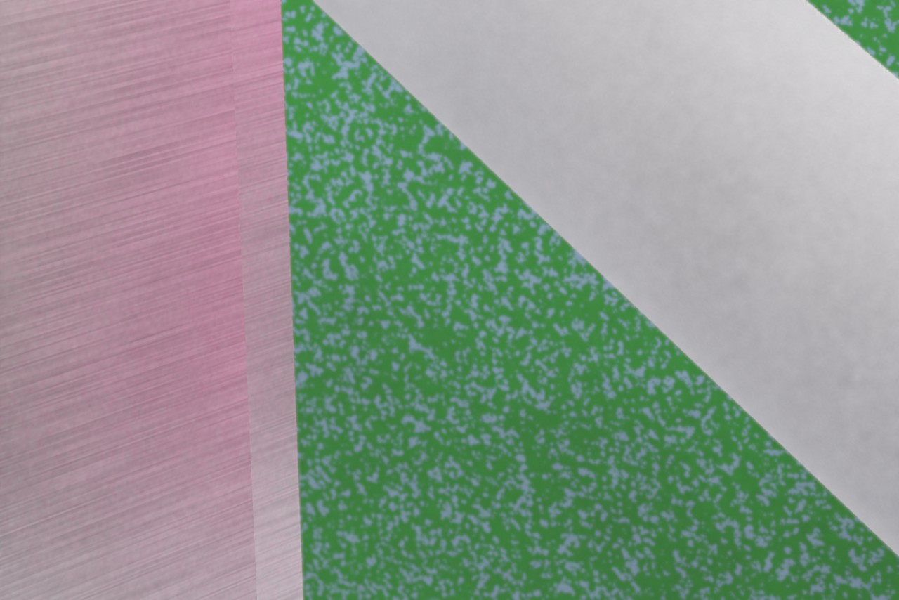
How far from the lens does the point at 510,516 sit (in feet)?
2.81

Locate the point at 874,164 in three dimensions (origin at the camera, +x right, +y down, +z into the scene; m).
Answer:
(0.073, -0.023, 0.425)

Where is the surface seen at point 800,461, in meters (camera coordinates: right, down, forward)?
(0.064, 0.029, 0.444)

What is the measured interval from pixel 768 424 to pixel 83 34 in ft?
0.56

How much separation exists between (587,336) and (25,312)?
1.645ft

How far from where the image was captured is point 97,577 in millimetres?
346

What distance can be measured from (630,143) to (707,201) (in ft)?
0.06

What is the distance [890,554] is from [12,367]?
504 millimetres

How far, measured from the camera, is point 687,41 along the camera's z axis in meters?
0.44

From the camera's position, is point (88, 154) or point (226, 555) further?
point (226, 555)

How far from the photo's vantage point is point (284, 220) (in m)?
0.37

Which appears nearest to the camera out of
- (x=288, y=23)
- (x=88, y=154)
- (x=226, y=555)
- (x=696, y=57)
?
(x=88, y=154)

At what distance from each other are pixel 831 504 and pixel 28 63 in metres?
0.52

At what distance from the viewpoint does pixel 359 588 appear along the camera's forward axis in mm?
903

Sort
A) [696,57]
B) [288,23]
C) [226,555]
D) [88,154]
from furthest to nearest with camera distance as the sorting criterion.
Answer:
[288,23], [696,57], [226,555], [88,154]

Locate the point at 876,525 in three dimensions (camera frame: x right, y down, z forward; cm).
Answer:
(7.5, 4.0, 43.4)

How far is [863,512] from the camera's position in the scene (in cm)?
43.5

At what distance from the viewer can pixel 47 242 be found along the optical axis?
0.33 metres

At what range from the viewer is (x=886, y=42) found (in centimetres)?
72.9

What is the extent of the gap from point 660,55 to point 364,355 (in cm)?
44.0

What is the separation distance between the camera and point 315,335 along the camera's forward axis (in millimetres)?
876

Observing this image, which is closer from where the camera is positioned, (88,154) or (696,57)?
(88,154)

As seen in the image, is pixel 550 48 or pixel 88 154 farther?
pixel 550 48
